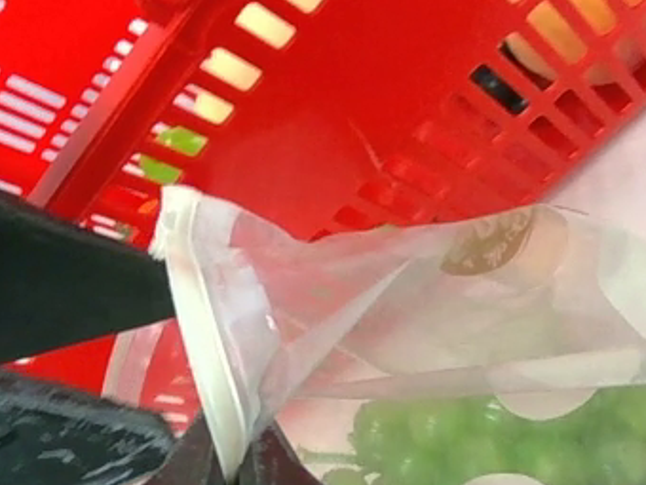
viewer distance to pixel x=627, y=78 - 35.9 cm.
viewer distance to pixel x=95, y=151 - 25.7 cm.
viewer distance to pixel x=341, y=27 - 27.3 cm.
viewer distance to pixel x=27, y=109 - 56.6 cm.
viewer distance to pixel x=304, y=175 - 31.7 cm.
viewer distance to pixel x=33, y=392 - 15.5 cm.
